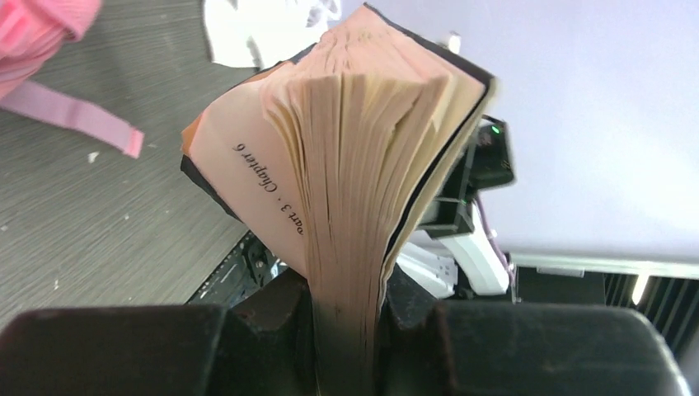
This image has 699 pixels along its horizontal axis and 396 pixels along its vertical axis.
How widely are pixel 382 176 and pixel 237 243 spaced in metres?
0.461

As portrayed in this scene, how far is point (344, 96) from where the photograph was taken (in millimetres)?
79

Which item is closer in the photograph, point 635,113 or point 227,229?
point 227,229

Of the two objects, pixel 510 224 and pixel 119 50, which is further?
pixel 510 224

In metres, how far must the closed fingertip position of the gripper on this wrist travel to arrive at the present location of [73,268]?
0.261

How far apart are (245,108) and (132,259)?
0.311 meters

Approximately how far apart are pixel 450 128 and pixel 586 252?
3.057 feet

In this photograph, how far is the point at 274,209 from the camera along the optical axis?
0.097 meters

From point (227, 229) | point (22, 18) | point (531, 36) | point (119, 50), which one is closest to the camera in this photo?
point (22, 18)

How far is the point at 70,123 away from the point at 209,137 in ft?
0.835

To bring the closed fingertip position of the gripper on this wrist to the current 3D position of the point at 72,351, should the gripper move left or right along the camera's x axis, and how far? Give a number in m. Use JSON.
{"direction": "left", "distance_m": 0.022}

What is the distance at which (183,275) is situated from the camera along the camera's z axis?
0.404 m

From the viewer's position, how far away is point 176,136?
1.277ft

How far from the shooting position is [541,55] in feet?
2.104

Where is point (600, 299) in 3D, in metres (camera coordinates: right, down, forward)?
(0.677, 0.266, 0.950)

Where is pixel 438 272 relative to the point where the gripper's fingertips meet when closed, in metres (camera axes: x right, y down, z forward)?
(0.145, 0.097, 0.414)

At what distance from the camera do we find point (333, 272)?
8.8cm

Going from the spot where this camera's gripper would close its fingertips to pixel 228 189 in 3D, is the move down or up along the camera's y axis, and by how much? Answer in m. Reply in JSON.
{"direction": "up", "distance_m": 0.021}

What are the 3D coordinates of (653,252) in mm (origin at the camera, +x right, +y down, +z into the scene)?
(681, 117, 789)

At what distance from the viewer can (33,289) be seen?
0.258 meters

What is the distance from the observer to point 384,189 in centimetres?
8.3

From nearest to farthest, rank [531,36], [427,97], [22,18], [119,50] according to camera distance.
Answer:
1. [427,97]
2. [22,18]
3. [119,50]
4. [531,36]

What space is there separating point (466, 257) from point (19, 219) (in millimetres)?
473

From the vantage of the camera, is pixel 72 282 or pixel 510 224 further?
pixel 510 224

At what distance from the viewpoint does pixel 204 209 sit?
436mm

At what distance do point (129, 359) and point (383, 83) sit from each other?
68 millimetres

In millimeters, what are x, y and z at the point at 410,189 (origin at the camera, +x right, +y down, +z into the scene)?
(14, -3, 84)
